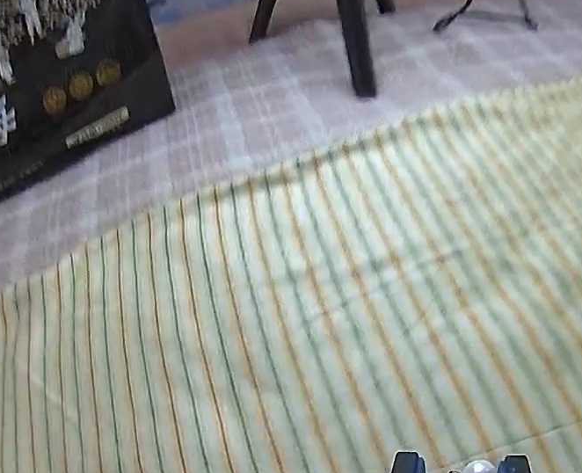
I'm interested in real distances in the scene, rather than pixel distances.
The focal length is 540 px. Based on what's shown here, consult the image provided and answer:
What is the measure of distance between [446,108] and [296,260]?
135 millimetres

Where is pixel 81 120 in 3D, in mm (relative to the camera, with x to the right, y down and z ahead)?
(-146, -82, 345)

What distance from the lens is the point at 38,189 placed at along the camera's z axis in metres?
0.344

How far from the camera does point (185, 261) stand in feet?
0.873

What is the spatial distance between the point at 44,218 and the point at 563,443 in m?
0.311

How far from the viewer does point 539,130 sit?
0.957ft

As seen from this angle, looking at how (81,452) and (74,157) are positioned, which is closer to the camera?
(81,452)

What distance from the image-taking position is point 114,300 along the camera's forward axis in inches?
10.12

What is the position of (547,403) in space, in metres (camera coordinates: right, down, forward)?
(0.096, 0.063, 0.181)

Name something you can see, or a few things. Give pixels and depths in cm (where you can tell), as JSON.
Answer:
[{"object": "black printed bag", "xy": [8, 76]}, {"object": "striped cloth", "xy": [192, 342], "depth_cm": 23.2}]

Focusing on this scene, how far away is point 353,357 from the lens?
213mm

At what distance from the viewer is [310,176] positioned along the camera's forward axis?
0.956 ft

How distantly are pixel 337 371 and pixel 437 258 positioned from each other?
71 millimetres

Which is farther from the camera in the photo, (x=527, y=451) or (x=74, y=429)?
(x=74, y=429)

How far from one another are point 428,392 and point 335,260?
7.8cm

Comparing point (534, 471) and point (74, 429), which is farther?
point (74, 429)

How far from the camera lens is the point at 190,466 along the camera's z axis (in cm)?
19.3

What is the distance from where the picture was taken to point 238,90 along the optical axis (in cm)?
37.7
